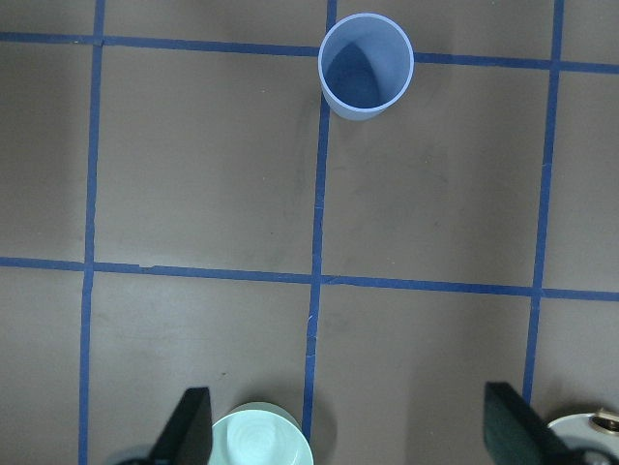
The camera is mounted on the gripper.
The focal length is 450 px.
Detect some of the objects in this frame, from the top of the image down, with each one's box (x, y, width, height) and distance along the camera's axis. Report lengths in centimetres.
- light blue cup: [318, 13, 96, 107], 44.1 cm
- light blue cup: [209, 402, 104, 63], 48.8 cm

